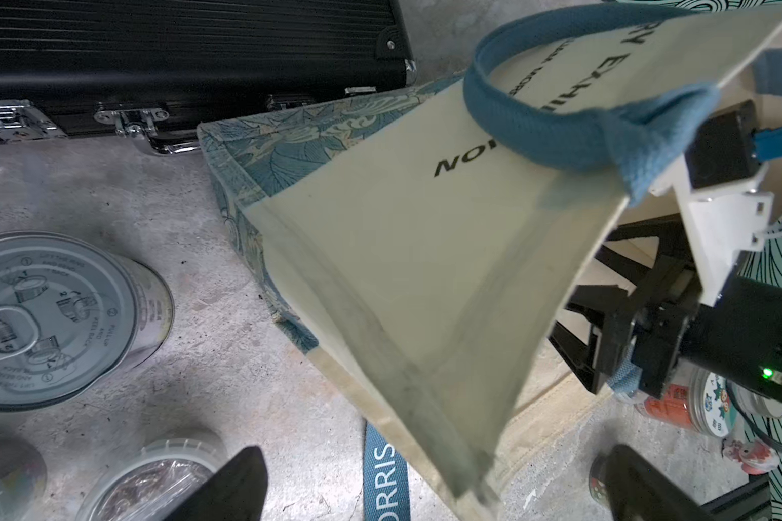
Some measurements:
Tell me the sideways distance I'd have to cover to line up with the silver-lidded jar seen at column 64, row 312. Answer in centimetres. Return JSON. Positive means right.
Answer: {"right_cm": -17.1}
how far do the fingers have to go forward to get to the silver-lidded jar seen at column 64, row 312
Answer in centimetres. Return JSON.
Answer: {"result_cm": 6.8}
